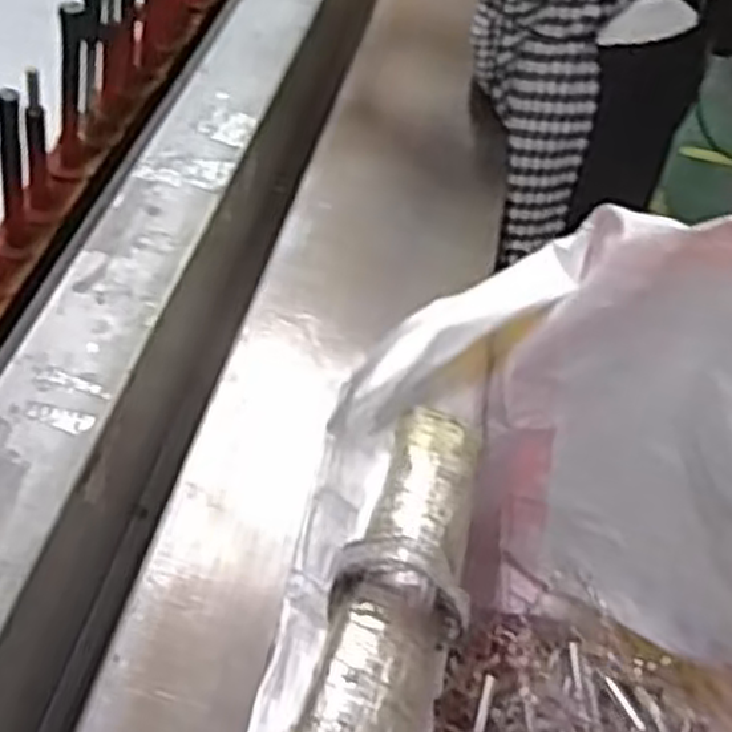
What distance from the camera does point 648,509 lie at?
1203 mm

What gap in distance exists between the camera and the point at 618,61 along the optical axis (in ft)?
4.329

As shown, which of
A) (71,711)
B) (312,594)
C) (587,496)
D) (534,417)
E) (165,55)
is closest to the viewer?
(71,711)

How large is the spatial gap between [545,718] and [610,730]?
12.5 centimetres

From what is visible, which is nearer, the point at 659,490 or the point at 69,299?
the point at 69,299

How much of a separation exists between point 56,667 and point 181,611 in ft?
0.368

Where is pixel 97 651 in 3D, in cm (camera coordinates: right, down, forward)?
(-20.8, 22.2, 77.3)

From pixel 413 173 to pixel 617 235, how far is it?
0.333 m

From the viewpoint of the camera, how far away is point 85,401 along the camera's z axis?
2.350ft

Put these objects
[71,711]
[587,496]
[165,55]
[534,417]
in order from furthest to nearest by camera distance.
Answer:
[587,496] > [534,417] > [165,55] > [71,711]

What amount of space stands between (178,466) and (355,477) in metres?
0.159

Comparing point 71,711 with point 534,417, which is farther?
point 534,417

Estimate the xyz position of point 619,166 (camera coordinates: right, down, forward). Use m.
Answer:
(0.326, -0.260, 1.411)

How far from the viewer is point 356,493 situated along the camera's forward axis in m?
0.905

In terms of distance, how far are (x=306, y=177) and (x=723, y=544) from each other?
621mm

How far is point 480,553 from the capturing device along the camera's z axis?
1.359 m

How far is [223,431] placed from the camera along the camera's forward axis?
94.3 cm

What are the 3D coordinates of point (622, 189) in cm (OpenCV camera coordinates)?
(33.4, -23.4, 143.3)

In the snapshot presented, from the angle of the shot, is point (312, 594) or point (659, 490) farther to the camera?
point (659, 490)

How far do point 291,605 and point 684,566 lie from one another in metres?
0.559

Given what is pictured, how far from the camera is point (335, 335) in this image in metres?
1.075

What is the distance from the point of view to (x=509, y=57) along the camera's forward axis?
4.450 ft

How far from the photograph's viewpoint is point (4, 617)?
1.940 ft
